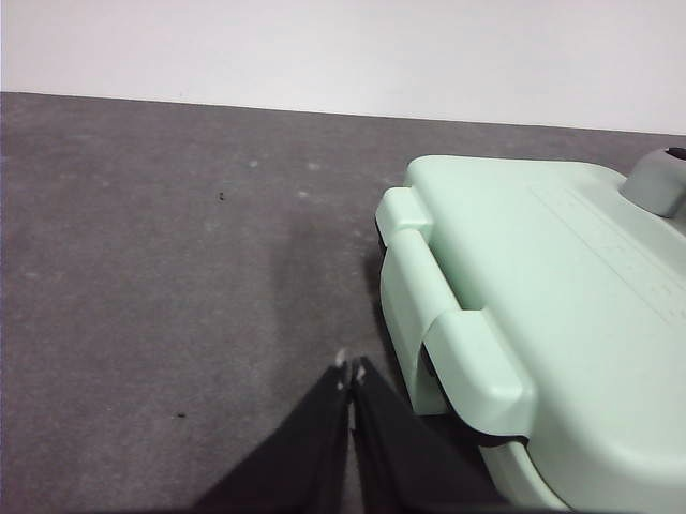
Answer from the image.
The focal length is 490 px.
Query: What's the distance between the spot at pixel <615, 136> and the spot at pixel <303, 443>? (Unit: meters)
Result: about 0.824 m
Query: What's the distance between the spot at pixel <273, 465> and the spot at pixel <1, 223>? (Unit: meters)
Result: about 0.396 m
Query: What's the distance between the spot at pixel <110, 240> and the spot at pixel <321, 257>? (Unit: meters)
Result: about 0.159 m
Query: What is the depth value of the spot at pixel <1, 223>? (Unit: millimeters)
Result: about 372 mm
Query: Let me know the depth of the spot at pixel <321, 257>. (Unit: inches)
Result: about 15.1 in
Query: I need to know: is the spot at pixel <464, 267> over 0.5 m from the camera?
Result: no
